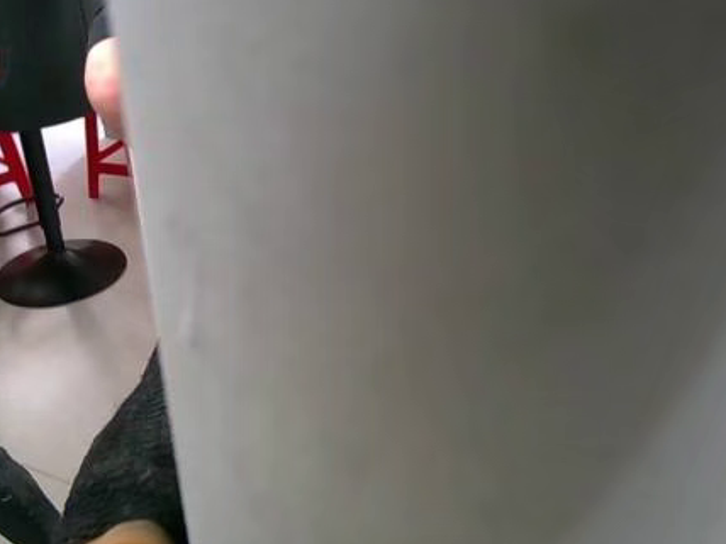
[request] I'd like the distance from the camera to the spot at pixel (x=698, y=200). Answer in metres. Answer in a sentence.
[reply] In camera coordinates, the spot at pixel (x=698, y=200) has a depth of 0.048 meters.
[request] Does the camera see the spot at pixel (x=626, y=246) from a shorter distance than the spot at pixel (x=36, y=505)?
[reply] yes
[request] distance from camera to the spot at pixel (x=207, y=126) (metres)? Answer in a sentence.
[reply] The depth of the spot at pixel (x=207, y=126) is 0.050 meters.
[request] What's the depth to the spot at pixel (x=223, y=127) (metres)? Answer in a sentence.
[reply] From where the picture was taken, the spot at pixel (x=223, y=127) is about 0.050 meters away.
